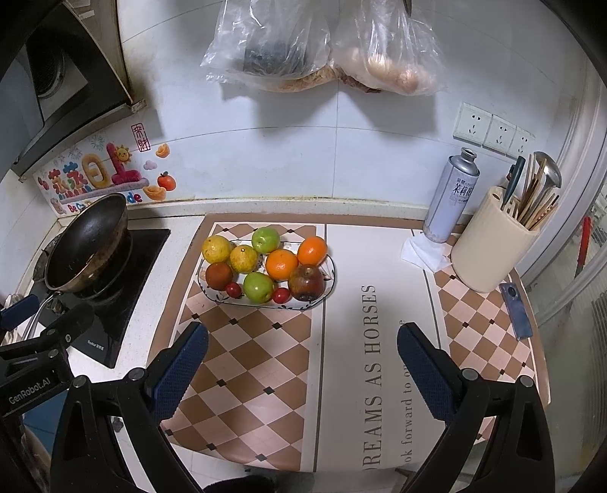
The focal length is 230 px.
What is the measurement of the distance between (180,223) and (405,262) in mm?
604

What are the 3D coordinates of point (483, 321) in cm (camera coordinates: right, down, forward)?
(39.9, 14.1, 38.9)

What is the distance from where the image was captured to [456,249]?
47.2 cm

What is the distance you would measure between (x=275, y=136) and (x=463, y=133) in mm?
424

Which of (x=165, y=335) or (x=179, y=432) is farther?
(x=165, y=335)

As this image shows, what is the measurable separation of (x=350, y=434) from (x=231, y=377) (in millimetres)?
221

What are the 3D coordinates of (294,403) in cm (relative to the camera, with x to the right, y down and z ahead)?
(-1.4, 23.5, 32.6)

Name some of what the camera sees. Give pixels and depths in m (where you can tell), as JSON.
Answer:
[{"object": "utensil holder", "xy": [493, 247], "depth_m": 0.352}, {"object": "phone", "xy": [516, 311]}, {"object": "spray can", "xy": [452, 197], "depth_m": 0.431}, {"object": "patterned oval plate", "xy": [323, 292], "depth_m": 0.422}]

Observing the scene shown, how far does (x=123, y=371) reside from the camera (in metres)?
0.336

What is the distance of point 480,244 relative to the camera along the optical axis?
15.10 inches

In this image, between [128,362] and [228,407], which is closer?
[228,407]

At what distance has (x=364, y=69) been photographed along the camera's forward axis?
0.256 meters

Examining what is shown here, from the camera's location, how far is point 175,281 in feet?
1.566

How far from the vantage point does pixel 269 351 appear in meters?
0.385

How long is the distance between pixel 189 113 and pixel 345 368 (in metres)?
0.595

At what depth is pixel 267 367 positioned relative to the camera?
0.366 m

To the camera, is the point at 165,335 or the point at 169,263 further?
the point at 169,263

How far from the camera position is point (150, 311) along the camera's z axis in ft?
1.410
